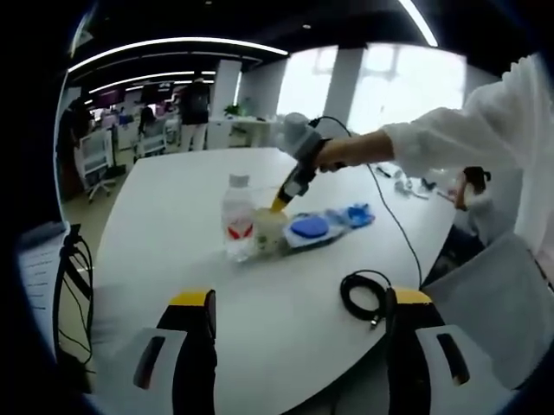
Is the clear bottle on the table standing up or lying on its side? The clear bottle is standing upright.
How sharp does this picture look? Rather blurry, with overexposed windows
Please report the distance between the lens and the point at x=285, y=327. 10 inches
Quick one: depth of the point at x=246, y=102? 203 inches
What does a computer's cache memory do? It keeps frequently used data close to the processor so it can be reached faster.
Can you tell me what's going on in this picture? In an office, a person in a white sleeve holds a corded device with a yellow tip over a few items on a white table, including a clear bottle, while other people are in the background.
